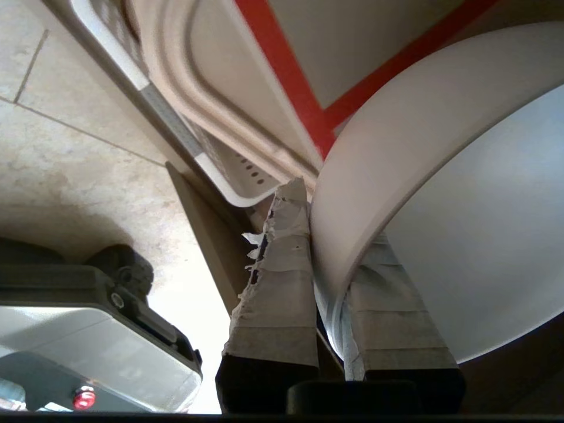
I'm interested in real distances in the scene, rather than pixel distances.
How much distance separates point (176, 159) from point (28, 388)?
33.7cm

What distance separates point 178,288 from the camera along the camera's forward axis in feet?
2.66

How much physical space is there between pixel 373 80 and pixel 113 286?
0.44 meters

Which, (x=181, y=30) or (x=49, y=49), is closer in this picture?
(x=181, y=30)

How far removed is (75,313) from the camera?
433 millimetres

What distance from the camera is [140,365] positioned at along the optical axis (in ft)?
1.69

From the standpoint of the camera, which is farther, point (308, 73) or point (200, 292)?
point (200, 292)

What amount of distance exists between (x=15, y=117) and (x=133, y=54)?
34.3 cm

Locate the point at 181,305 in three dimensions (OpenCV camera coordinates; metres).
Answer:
(-0.220, 0.205, 0.839)

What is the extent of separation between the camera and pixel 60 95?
21.23 inches

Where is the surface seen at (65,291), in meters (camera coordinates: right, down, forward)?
(-0.246, 0.091, 0.435)

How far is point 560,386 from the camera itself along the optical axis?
0.48 m

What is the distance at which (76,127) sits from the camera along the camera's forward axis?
56.9 cm

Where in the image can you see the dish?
(498, 205)

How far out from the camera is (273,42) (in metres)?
0.12

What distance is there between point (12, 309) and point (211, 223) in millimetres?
232

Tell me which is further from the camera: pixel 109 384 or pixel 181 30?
pixel 109 384

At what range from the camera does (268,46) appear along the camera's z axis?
4.85 inches
